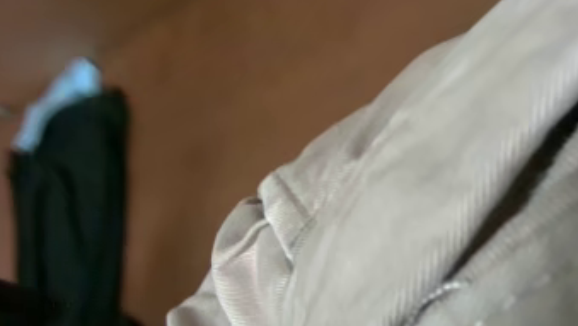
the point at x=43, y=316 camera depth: 387 millimeters
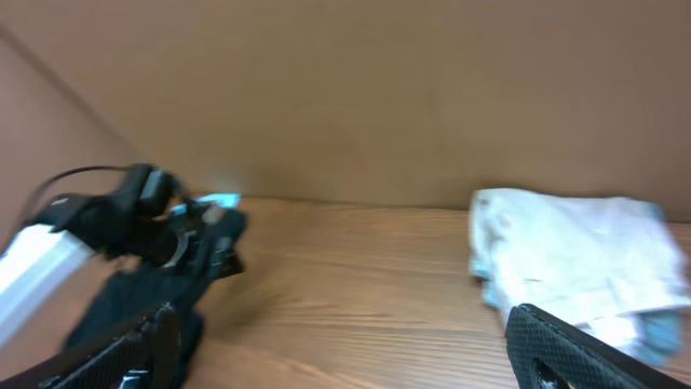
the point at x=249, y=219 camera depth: 944 millimeters
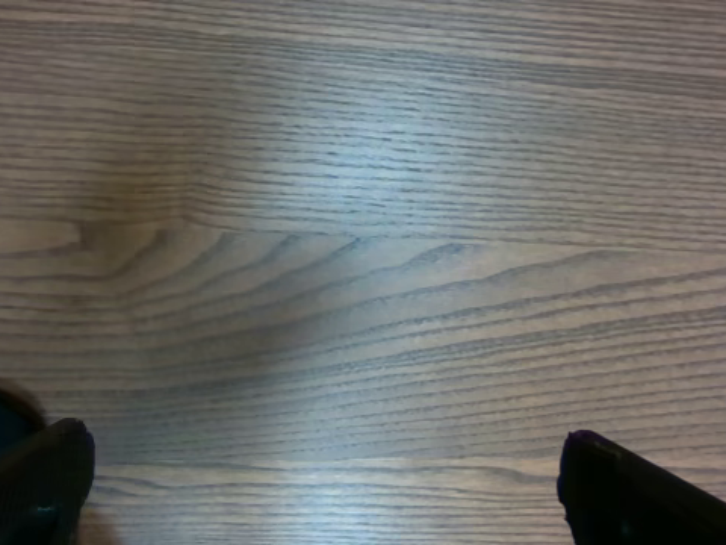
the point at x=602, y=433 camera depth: 289 millimeters
